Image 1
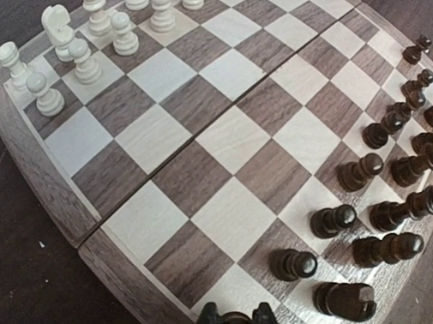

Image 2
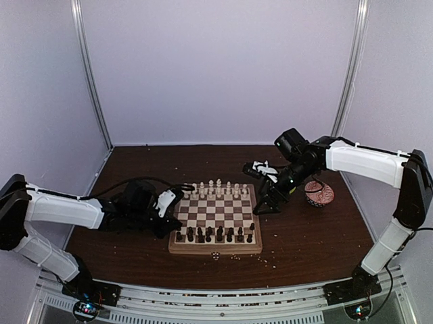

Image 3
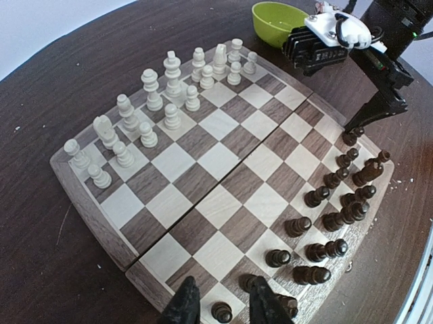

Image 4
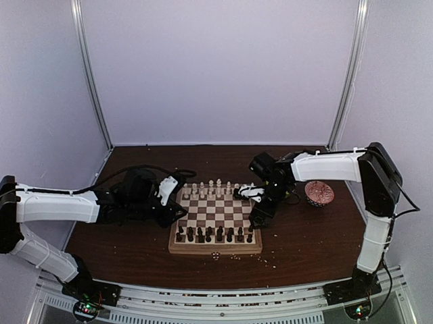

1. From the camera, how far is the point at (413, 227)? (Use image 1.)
14.1 centimetres
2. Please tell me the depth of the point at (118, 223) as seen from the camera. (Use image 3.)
17.5 centimetres
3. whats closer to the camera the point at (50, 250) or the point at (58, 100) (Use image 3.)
the point at (50, 250)
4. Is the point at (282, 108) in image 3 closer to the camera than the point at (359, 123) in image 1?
no
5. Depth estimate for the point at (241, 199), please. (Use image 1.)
13.9 centimetres
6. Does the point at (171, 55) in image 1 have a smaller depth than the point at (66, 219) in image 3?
yes
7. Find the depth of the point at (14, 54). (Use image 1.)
13.1 centimetres
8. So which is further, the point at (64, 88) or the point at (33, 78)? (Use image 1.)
the point at (64, 88)
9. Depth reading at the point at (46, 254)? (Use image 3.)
17.4 centimetres
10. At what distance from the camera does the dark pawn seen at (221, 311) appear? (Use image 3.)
14.3 centimetres
